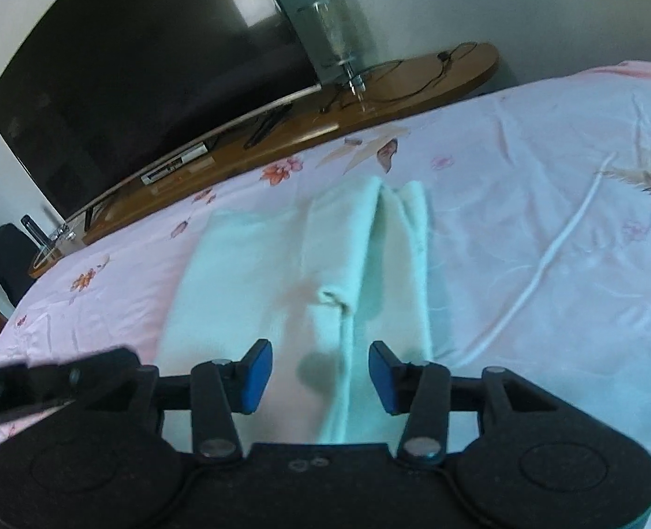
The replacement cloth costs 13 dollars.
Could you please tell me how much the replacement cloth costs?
The replacement cloth costs 13 dollars.

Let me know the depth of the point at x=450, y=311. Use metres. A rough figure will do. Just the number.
0.20

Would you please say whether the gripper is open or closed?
It is open.

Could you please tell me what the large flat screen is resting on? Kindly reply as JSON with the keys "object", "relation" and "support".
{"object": "large flat screen", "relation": "on", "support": "wooden stand"}

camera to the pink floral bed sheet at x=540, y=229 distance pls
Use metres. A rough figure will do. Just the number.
0.22

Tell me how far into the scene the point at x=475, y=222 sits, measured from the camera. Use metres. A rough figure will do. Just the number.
0.25

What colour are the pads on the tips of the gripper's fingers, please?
Blue

